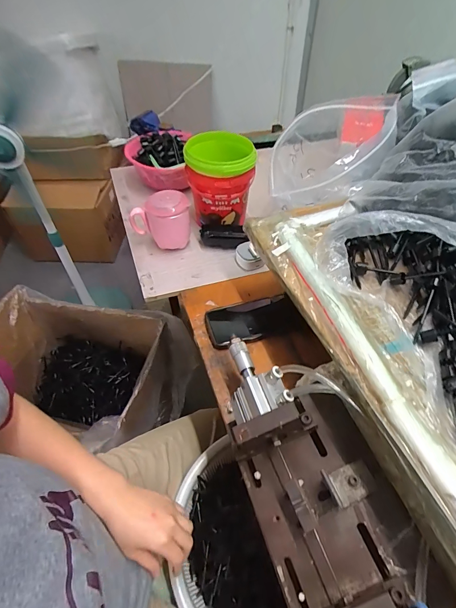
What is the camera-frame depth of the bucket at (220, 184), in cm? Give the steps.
Edges: (221, 131), (221, 225)
Real size across the view ≈ 18.8 cm
Size in pixels = 225 - 131 = 94 px
Focal length ≈ 330 px
Depth = focal length * real size / size in pixels = 330 * 18.8 / 94 = 66.0 cm
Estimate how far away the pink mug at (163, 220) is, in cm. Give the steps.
Edges: (129, 219), (190, 219)
Real size across the view ≈ 11.9 cm
Size in pixels = 190 - 129 = 61 px
Depth = focal length * real size / size in pixels = 330 * 11.9 / 61 = 64.4 cm
